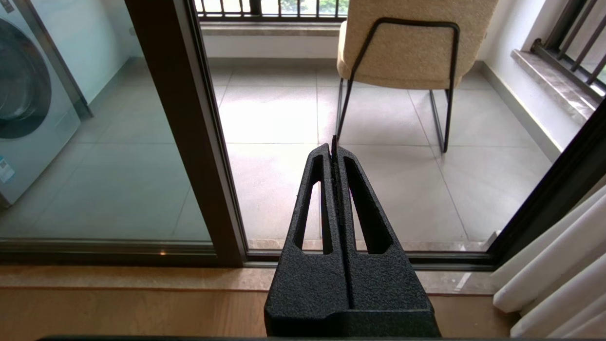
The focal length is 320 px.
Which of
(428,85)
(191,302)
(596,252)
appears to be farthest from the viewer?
(428,85)

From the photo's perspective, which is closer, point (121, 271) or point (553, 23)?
point (121, 271)

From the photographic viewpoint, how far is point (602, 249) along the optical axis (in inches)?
26.50

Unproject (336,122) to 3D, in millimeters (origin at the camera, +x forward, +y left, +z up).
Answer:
(1827, -193, 275)

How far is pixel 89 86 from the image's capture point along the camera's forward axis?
69.6 cm

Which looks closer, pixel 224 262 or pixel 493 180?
pixel 224 262

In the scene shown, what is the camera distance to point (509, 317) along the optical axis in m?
0.986

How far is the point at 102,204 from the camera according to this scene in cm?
100.7

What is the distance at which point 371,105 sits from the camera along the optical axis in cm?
195.9

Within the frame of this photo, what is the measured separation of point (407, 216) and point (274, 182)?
617mm

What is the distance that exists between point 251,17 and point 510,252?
1.995 m

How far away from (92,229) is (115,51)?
2.439ft

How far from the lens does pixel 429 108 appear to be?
1.941 meters

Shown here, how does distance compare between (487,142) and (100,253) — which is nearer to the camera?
(100,253)

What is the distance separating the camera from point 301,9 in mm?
2136

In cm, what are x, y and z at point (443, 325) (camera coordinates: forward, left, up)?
(98.1, -43.9, -48.6)

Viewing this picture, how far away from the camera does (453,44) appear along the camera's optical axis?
1.260 m

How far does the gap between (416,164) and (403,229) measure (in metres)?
0.419

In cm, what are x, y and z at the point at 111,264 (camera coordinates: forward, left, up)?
(114.7, 70.0, -34.3)

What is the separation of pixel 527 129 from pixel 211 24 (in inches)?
80.78

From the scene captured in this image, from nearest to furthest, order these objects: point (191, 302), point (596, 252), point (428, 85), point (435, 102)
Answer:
1. point (596, 252)
2. point (191, 302)
3. point (428, 85)
4. point (435, 102)

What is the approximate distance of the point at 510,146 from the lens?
5.513 feet

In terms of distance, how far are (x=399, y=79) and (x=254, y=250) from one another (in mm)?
968
